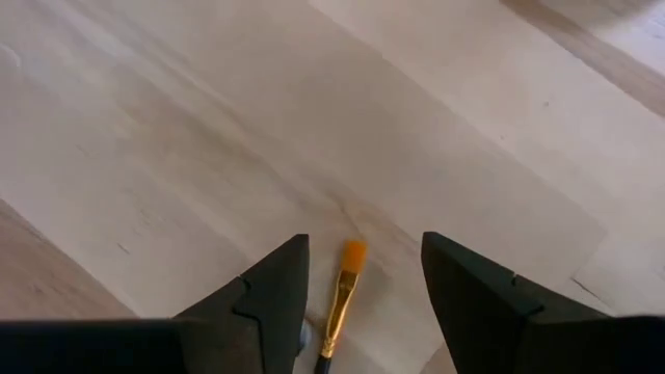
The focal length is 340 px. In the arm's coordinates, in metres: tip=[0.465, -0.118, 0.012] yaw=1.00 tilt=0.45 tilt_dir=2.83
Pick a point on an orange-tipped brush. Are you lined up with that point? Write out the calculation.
Orange-tipped brush: pixel (341, 299)
Going straight down, the gripper lands at: (373, 239)
Error right in the image: about -0.012 m
Error up in the image: about -0.022 m
Image right, in the arm's axes = (cos(yaw), sin(yaw)) = (cos(1.00), sin(1.00)) = (0.540, 0.841)
Image up, in the arm's axes = (-sin(yaw), cos(yaw)) = (-0.841, 0.540)
Move = error right * image right + error up * image up = -0.012 * (0.540, 0.841) + (-0.022) * (-0.841, 0.540) = (0.012, -0.022) m
Goal = tip + move = (0.465, -0.118) + (0.012, -0.022) = (0.477, -0.140) m
Length of the move = sqrt(0.012^2 + (-0.022)^2) = 0.025 m
Lined up (within 0.02 m)? 0.025 >= 0.02, so no
